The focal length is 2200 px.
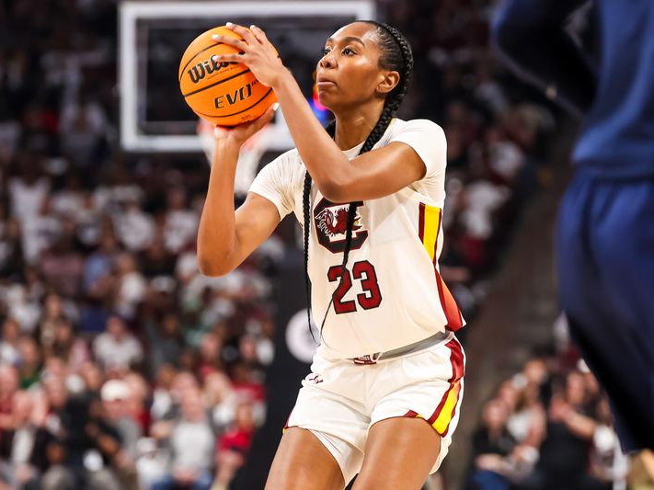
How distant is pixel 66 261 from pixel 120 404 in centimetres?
636

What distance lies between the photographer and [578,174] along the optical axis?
4.98 m

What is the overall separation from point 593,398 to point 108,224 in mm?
9607

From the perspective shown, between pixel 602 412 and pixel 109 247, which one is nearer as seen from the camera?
pixel 602 412

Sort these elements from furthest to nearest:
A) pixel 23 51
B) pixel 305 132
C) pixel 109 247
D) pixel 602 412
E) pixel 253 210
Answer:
pixel 23 51
pixel 109 247
pixel 602 412
pixel 253 210
pixel 305 132

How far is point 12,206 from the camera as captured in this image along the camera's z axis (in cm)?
2928

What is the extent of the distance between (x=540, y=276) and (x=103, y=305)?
5.82 m

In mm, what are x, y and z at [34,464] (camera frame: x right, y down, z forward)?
(-2640, 1984, 19860)

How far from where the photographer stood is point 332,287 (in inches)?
313

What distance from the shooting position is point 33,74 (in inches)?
1297

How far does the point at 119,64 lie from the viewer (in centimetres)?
3355

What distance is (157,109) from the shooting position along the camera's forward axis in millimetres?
20447

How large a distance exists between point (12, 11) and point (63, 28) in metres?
1.15

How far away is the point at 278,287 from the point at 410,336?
10.7 meters

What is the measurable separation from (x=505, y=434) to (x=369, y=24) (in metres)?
12.2

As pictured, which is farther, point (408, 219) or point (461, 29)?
point (461, 29)

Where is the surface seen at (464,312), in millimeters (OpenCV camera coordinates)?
(1536, 748, 24476)

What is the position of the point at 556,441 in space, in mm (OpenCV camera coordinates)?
(2015, 1725, 19254)

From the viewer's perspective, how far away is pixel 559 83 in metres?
5.23

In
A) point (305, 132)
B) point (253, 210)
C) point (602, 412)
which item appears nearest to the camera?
point (305, 132)

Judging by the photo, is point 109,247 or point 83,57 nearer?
point 109,247

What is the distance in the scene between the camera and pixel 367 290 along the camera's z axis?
783 cm

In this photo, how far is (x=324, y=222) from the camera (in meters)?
8.03
